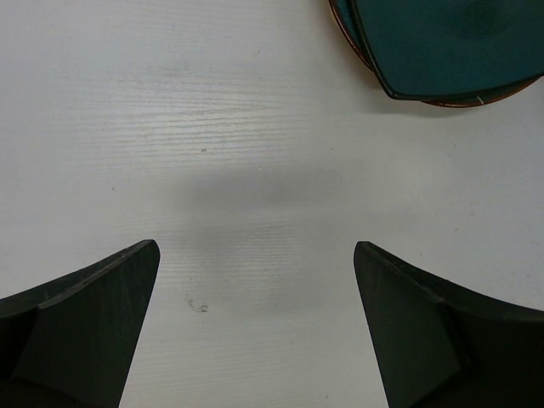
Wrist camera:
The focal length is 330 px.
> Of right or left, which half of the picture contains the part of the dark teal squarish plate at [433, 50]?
Right
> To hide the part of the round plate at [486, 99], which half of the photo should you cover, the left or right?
Right
